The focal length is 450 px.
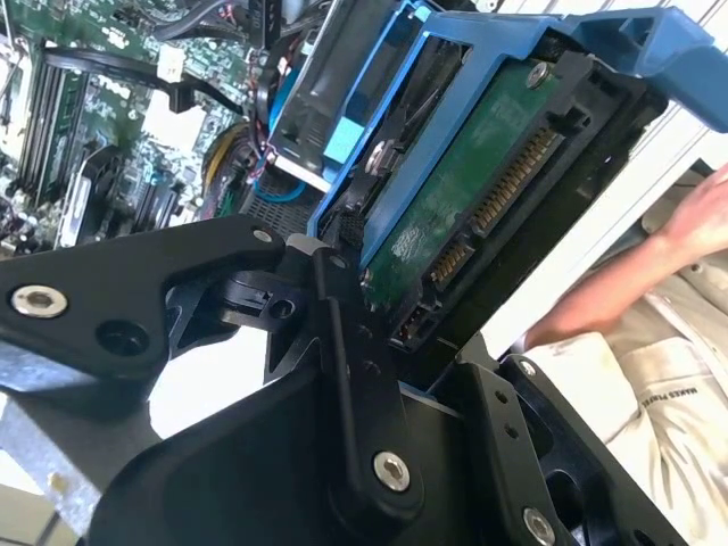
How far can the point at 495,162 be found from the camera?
9.6 cm

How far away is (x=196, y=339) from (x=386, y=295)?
4.7cm

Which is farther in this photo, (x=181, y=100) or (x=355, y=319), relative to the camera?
(x=181, y=100)

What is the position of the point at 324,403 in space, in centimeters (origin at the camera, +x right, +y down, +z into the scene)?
(-0.6, 2.2, 7.6)

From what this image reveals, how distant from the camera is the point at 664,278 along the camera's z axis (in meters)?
0.63

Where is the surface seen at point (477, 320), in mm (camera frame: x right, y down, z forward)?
(26, 11, 103)

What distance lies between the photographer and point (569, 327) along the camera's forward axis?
0.64 meters

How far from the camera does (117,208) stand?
0.44m

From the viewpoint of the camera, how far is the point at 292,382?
0.260ft

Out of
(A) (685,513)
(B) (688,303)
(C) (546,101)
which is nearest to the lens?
(C) (546,101)

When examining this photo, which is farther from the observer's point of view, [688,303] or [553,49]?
[688,303]

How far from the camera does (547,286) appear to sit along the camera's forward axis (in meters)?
0.52

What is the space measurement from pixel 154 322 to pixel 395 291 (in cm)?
6.1

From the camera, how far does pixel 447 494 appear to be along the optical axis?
7.6 cm

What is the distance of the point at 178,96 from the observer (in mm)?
223

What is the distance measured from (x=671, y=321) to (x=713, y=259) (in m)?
0.23

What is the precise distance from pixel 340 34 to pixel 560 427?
0.23 metres

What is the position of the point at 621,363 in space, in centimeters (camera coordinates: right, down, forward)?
(34.2, 12.1, 58.9)

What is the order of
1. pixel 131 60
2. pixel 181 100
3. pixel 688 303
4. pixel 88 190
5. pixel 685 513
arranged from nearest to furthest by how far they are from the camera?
pixel 181 100 < pixel 131 60 < pixel 88 190 < pixel 685 513 < pixel 688 303

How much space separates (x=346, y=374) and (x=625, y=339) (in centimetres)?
65.5

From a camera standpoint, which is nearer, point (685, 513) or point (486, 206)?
point (486, 206)

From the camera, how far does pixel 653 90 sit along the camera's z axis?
0.251 ft

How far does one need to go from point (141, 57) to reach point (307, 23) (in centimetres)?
17.4
